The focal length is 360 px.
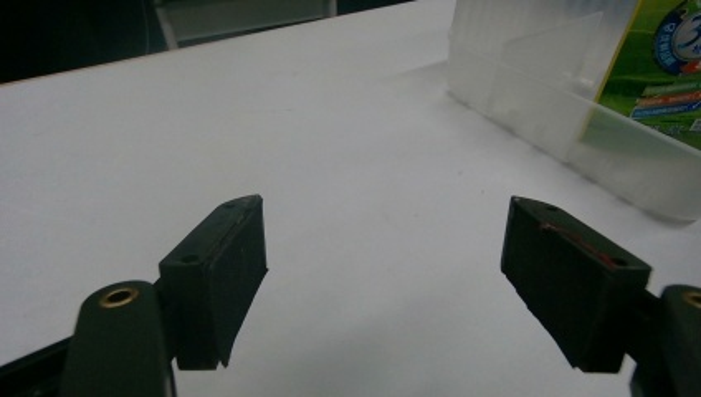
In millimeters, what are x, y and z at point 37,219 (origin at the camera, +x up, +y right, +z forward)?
(-12, -191, 217)

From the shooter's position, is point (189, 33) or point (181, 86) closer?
point (181, 86)

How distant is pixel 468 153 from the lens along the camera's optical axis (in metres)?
0.27

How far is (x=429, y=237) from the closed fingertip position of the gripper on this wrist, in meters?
0.11

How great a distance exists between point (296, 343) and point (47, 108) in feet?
1.03

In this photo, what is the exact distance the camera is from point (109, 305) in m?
0.06

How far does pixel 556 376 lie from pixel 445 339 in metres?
0.05

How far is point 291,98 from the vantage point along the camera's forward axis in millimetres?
324

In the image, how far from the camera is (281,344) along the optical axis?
16.5 centimetres

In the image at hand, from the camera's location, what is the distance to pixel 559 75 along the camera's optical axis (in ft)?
1.10

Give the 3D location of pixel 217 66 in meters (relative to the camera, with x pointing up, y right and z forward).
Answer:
(0.137, -0.138, 0.370)

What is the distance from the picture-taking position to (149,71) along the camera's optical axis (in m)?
0.36

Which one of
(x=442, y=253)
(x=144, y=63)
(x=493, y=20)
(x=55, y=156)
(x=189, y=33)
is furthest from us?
(x=189, y=33)

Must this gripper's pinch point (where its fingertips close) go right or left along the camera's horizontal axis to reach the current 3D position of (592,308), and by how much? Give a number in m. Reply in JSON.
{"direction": "right", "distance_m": 0.039}

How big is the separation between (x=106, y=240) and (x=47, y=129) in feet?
0.50

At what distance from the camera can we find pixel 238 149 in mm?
270

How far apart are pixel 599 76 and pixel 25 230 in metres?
0.46

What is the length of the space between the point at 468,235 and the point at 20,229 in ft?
0.87

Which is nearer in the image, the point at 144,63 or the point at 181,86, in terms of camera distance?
the point at 181,86

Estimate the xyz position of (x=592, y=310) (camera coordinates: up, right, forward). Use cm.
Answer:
(-2.2, 4.8, 7.1)

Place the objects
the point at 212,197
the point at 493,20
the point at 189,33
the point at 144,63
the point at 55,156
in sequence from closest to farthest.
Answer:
the point at 212,197, the point at 55,156, the point at 493,20, the point at 144,63, the point at 189,33

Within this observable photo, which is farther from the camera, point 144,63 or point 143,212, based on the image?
point 144,63

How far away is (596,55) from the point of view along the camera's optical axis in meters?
0.33

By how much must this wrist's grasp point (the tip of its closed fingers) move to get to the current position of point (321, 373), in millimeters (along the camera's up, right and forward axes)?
(-69, -22, 44)

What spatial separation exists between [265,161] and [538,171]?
0.20m

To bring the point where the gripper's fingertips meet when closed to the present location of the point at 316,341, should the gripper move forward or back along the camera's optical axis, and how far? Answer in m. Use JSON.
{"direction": "forward", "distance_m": 0.053}

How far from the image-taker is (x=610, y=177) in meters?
0.24
